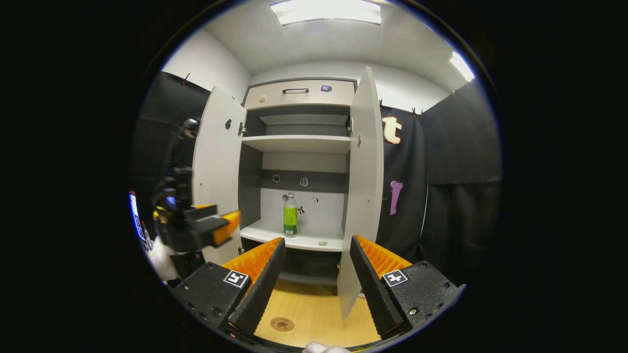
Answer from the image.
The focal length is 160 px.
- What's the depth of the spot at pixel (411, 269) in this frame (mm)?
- 68 mm
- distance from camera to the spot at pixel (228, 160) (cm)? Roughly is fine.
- 55 cm
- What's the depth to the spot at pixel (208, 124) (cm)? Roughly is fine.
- 41 cm
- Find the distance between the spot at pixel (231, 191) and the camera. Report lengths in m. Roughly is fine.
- 0.59 m
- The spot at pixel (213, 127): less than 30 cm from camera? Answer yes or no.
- No
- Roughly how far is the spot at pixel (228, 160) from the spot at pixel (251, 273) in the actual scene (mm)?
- 585 mm
